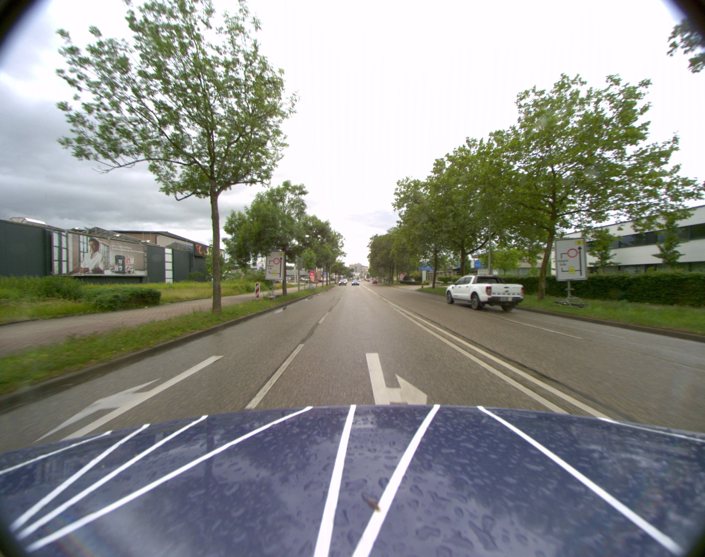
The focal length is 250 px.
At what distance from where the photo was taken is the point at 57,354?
5.05 metres

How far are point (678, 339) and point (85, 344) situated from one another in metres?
15.4

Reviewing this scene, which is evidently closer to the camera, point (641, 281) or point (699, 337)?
point (699, 337)

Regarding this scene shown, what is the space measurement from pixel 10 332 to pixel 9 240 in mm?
14507

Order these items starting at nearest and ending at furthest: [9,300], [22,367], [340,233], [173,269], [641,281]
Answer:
[22,367]
[9,300]
[641,281]
[173,269]
[340,233]

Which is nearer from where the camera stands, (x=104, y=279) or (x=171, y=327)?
(x=171, y=327)

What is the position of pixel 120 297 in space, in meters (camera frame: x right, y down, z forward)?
(-10.98, 0.75, 11.63)

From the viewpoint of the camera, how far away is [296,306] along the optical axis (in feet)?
53.7

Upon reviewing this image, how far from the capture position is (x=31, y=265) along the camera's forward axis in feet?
55.0

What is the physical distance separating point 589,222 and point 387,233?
46.3 m

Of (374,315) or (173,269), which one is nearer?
(374,315)

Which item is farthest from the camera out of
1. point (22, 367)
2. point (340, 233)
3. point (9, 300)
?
point (340, 233)

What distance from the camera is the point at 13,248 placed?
15.8 meters

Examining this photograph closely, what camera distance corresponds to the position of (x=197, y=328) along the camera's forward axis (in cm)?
784

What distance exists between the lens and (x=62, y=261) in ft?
59.7

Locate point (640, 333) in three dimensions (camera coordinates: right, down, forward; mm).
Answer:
(9204, 1676, 7961)

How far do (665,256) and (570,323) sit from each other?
23.6 m

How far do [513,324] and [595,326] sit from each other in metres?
2.99

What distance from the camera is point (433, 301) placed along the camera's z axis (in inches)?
727

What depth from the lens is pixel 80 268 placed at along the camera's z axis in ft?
63.7

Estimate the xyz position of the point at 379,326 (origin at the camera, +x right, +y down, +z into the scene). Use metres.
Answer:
(0.90, 1.58, 8.76)

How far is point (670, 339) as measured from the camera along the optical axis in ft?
23.5

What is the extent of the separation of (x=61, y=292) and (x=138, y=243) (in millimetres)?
18052
